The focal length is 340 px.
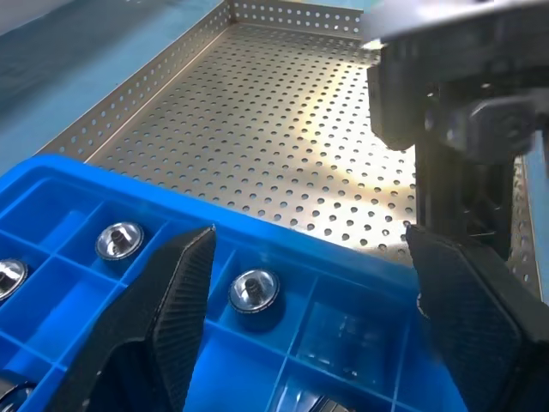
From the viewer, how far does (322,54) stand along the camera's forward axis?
1.549ft

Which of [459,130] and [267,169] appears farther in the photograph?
[267,169]

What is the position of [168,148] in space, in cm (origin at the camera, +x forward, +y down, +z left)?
(36.4, -6.6, 11.6)

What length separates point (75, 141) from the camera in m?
0.358

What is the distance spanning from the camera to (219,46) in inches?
20.00

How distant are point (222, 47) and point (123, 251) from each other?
38.9 centimetres

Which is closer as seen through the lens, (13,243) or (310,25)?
(13,243)

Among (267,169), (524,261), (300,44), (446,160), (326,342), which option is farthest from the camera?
(300,44)

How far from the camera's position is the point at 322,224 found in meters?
0.285

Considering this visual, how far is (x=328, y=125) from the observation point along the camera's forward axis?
370mm

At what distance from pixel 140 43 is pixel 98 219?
40.2cm

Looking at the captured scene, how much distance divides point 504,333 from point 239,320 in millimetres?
172

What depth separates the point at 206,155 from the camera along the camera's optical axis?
35.2cm

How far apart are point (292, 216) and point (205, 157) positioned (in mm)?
122

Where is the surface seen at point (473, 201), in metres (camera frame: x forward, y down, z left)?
(0.117, -0.003, -0.071)

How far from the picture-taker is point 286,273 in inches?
8.63

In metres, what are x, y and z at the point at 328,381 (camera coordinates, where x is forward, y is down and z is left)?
(0.180, 0.094, -0.029)

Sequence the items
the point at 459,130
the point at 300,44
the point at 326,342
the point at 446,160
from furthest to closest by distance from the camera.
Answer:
the point at 300,44 > the point at 326,342 > the point at 446,160 > the point at 459,130

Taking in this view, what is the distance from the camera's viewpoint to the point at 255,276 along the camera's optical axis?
0.219 metres

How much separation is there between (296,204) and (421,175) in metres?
0.179

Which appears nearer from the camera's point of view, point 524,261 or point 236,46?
point 524,261

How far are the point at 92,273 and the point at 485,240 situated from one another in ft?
0.719

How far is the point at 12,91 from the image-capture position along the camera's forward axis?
456 mm
